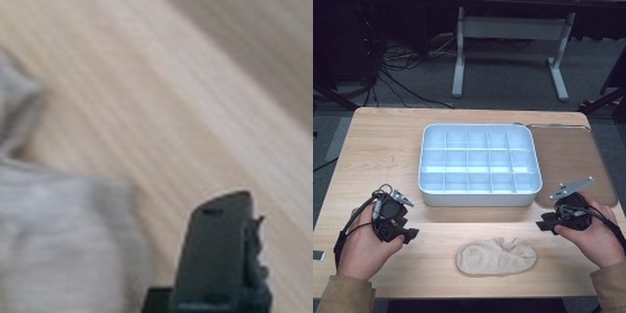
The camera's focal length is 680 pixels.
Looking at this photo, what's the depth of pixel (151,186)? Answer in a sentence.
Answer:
Pixel (151,186) lies at roughly 0.175 metres from the camera.
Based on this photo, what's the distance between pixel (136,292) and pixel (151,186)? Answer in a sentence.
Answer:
Between pixel (136,292) and pixel (151,186), the distance is 0.027 metres.
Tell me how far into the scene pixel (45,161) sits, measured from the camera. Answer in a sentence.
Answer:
Looking through the camera, pixel (45,161) is about 0.185 metres away.
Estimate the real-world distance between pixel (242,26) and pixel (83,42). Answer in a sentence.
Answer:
The distance from pixel (242,26) to pixel (83,42) is 0.044 metres.
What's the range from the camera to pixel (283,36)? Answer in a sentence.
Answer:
The z-distance from the camera to pixel (283,36) is 0.179 metres.
